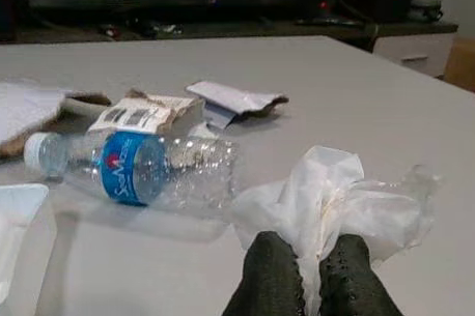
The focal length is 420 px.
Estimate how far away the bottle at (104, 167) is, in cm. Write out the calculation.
Physical span: about 15.4 cm
Opposite edges: (25, 161), (236, 179)
Span in the image = sqrt((236 - 25)^2 + (179 - 161)^2) = 212 px
Distance = focal length * physical span / span in the image = 420 * 15.4 / 212 = 30.5 cm
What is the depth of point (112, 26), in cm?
122.4
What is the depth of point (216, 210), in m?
0.292
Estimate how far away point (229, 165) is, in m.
0.279
